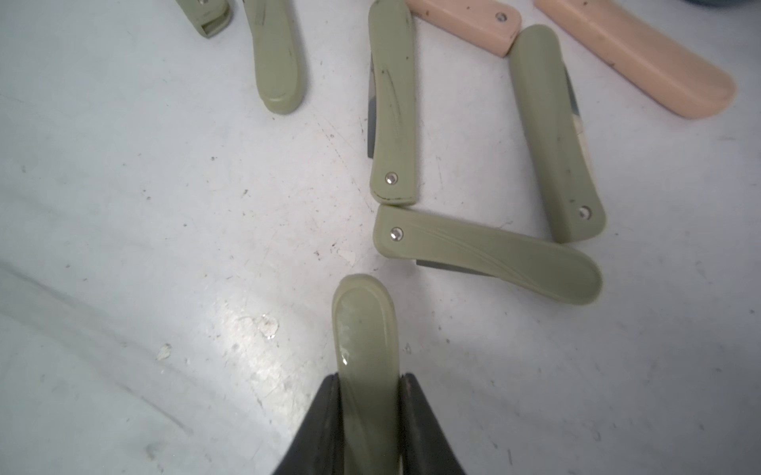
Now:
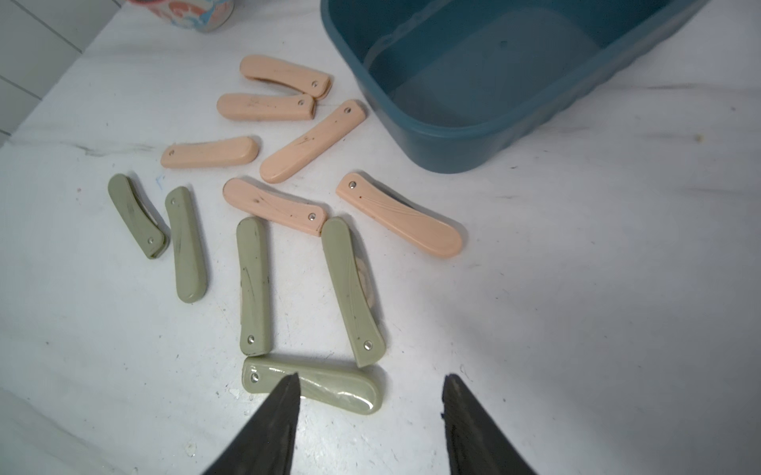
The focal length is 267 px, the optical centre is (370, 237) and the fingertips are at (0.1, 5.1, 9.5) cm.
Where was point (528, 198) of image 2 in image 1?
out of view
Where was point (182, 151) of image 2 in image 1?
out of view
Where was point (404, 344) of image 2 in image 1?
[620, 224]
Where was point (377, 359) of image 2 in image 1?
[592, 235]
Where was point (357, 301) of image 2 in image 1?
[572, 149]
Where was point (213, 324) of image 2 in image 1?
[311, 154]
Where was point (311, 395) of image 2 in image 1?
[489, 270]
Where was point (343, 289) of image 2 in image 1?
[553, 128]
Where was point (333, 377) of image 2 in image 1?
[529, 248]
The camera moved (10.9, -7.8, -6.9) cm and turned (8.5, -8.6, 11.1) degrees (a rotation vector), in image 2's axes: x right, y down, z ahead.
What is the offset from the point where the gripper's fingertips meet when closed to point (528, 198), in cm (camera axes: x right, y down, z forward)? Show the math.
In image 1: out of view, so can't triangulate
Depth ≈ 18.0 cm
Right of the camera = (x - centre x) * depth / focal length = (528 - 370) * 18.0 / 267 = 10.7 cm
Down from the camera = (y - centre y) * depth / focal length = (198 - 237) * 18.0 / 267 = -2.6 cm
Offset = (right, down, depth) - fingertips = (10.7, -2.6, 18.0) - (0.1, 5.1, 9.5) = (10.6, -7.7, 8.5) cm
Between the fingers? no
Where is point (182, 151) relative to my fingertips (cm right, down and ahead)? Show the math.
In image 1: out of view, so can't triangulate
Depth ≈ 25.0 cm
Right of the camera ≈ -17.6 cm
Down from the camera ≈ -7.5 cm
Offset = (right, down, depth) - fingertips = (-17.6, -7.5, 25.0) - (0.1, 5.1, 9.5) = (-17.7, -12.6, 15.5) cm
Between the fingers? no
